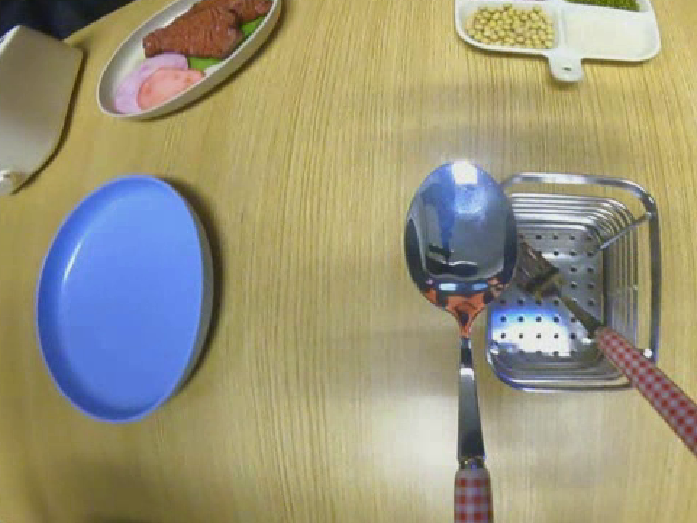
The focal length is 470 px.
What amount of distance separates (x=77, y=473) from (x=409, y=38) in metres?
0.531

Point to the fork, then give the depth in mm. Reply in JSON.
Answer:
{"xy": [655, 387], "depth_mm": 143}

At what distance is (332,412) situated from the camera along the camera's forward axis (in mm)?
301

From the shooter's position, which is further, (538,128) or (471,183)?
(538,128)

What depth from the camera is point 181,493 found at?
33.3cm

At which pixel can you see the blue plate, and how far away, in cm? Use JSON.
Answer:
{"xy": [123, 296], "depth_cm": 37.3}

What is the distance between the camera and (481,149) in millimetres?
302

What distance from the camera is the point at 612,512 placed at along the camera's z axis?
0.226 meters

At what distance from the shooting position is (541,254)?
267mm

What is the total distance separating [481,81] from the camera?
0.314m

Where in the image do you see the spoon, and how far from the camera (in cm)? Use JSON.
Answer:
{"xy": [460, 239], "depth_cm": 15.4}

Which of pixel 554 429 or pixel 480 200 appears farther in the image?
pixel 554 429

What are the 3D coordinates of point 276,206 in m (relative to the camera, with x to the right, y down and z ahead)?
(-0.053, -0.047, 0.344)

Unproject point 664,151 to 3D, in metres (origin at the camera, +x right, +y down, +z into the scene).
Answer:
(0.198, -0.099, 0.262)

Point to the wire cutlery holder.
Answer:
[576,281]

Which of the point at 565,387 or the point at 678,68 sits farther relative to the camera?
the point at 678,68

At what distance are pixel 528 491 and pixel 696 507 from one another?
0.121 metres

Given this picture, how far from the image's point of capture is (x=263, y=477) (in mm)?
310

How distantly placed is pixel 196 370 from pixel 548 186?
287 millimetres

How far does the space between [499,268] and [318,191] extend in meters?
0.205

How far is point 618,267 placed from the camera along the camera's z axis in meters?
0.252
